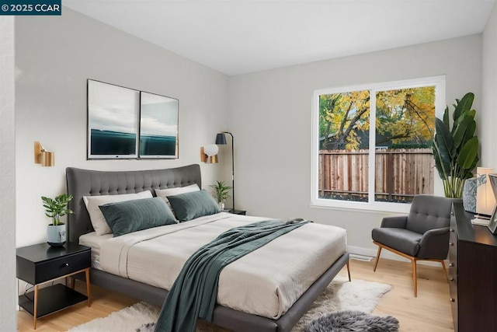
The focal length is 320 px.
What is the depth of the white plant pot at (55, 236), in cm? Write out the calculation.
Opposite edges: (60, 223), (60, 246)
Actual span ≈ 20.4 cm
Span in pixels = 246 - 223 = 23 px
Distance from the camera = focal length × actual span / span in pixels = 320 × 20.4 / 23 = 283.8 cm
